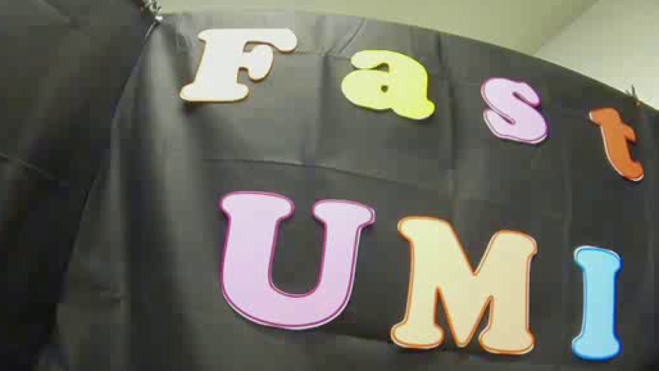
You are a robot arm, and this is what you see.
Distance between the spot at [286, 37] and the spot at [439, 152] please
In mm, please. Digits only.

544

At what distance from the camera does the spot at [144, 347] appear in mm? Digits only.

729

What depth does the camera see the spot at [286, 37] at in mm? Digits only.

1109

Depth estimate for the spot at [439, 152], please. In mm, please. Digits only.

977

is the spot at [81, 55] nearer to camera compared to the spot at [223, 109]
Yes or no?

yes

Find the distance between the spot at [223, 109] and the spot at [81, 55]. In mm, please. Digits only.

370

